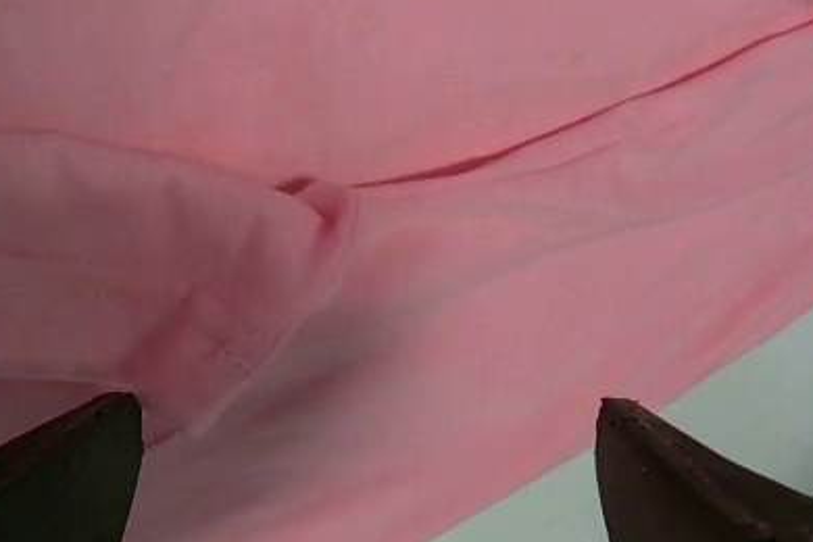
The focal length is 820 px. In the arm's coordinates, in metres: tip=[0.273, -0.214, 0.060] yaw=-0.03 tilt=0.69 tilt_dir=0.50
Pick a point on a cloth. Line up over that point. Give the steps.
Cloth: at (378, 142)
Where the gripper would land: (258, 315)
Gap right in the picture ≈ 0.034 m
Gap up in the picture ≈ 0.031 m
Picture right, in the arm's axes = (cos(yaw), sin(yaw)) = (cos(-0.03), sin(-0.03)) = (1.000, -0.030)
Picture up, in the arm's axes = (-sin(yaw), cos(yaw)) = (0.030, 1.000)
Move = gap right * picture right + gap up * picture up = 0.034 * (1.000, -0.030) + 0.031 * (0.030, 1.000) = (0.035, 0.030) m
Target = tip + move = (0.273, -0.214) + (0.035, 0.030) = (0.308, -0.184) m
Length of the move = sqrt(0.035^2 + 0.030^2) = 0.046 m
Lined up already (within 0.02 m)? 0.046 >= 0.02, so no
